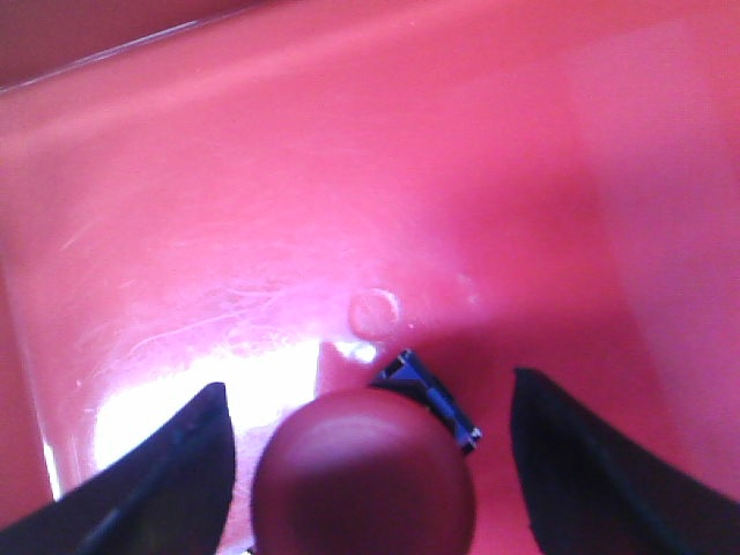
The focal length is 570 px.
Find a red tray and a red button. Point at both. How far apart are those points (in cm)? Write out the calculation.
Red tray: pixel (348, 174), depth ≈ 17.8 cm
Red button: pixel (364, 468), depth ≈ 9.2 cm
Difference in the image plane ≈ 6.1 cm
Depth difference = 17.8 − 9.2 = 8.6 cm
Distance = √(difference in the image plane² + depth difference²) = √(6.1² + 8.6²) = 10.5 cm
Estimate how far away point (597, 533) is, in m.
0.078
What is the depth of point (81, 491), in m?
0.076
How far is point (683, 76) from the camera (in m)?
0.169
